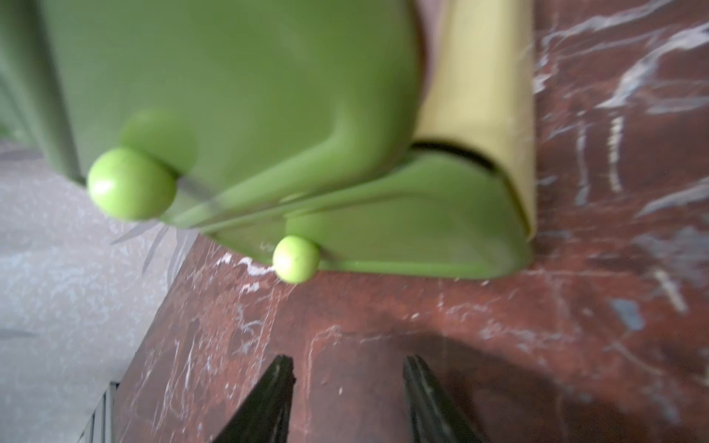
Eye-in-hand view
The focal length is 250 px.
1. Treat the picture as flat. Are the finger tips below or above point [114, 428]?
Above
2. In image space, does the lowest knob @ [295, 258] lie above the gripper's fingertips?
Yes
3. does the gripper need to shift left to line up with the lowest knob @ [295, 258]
Yes
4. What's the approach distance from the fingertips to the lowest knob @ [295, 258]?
3.9 centimeters
